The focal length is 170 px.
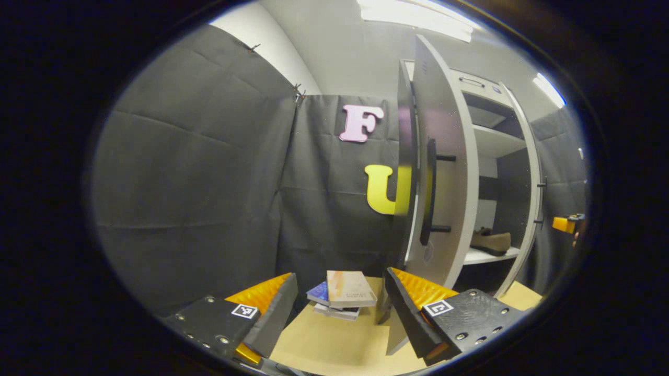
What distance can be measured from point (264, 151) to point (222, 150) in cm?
27.4

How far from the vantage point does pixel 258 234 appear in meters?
0.794

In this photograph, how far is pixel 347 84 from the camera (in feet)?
7.588

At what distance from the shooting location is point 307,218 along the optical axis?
937 millimetres

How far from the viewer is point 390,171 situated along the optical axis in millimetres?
928

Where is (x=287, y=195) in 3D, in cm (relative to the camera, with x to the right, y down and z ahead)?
(-28.2, 3.5, 96.5)

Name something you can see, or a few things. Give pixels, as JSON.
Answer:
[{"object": "grey shoe cabinet", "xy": [491, 140]}, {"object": "long black handle", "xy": [429, 193]}, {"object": "brown shoe", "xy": [490, 241]}, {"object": "wooden floor", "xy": [334, 345]}]

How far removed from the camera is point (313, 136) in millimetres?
1021

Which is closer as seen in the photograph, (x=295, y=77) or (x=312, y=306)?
(x=312, y=306)

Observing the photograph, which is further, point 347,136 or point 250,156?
point 347,136

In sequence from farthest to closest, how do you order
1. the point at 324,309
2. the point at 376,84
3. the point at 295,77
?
1. the point at 376,84
2. the point at 295,77
3. the point at 324,309

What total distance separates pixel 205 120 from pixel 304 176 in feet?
2.175

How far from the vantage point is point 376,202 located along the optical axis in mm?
916

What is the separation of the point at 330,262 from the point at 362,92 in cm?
293.3

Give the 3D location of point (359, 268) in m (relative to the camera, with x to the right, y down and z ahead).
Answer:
(0.143, 0.528, 0.877)

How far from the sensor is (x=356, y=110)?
1037 millimetres

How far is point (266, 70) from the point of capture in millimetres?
796

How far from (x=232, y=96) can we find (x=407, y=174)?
89.3cm
